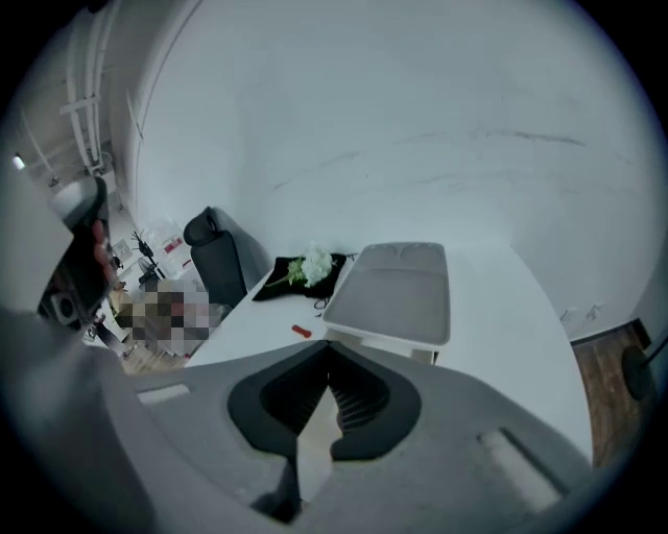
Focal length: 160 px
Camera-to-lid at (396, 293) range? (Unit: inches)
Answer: 9.8 inches
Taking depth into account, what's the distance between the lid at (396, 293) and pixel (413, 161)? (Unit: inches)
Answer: 12.6 inches
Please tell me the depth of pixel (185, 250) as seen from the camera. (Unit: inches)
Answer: 45.7 inches
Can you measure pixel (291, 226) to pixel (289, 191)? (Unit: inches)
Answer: 5.4 inches
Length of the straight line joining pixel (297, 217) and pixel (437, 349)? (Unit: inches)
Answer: 21.4 inches
